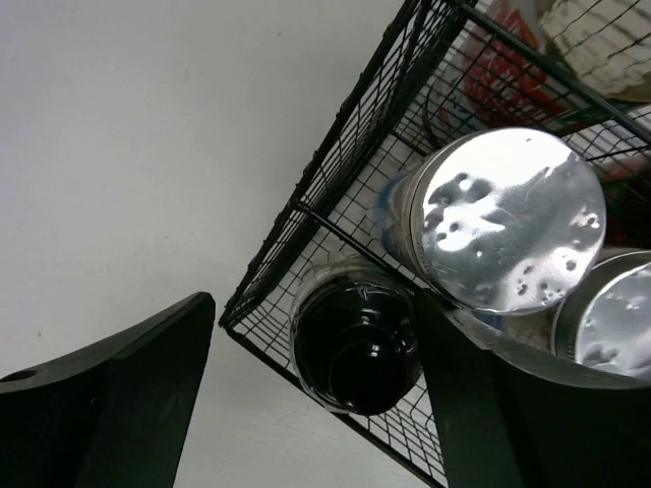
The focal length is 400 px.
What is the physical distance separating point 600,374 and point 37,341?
0.386m

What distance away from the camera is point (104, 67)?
31.5cm

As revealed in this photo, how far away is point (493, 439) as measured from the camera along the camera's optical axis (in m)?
0.080

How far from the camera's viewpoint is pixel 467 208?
0.120 metres

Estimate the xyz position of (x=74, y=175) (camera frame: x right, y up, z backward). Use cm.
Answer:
(-20.3, 5.7, -31.9)

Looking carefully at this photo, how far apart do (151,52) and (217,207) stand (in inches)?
5.23

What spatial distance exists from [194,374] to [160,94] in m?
0.260

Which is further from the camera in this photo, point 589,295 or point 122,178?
point 122,178

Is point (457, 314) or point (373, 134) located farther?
point (373, 134)

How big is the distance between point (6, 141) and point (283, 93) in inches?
8.97

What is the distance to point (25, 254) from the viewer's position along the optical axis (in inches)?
12.73

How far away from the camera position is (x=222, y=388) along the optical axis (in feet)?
1.044

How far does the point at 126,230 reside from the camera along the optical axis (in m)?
0.318

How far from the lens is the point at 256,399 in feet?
1.040

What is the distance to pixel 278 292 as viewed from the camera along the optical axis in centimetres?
31.3

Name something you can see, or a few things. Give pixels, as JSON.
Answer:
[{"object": "red-labelled container", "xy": [498, 71]}, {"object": "clear black-capped bottle", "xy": [356, 351]}, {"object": "black wire rack", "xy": [305, 214]}]

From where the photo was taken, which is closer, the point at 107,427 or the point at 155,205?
the point at 107,427

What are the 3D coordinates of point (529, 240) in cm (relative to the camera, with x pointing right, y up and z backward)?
(6.0, 0.2, -12.0)
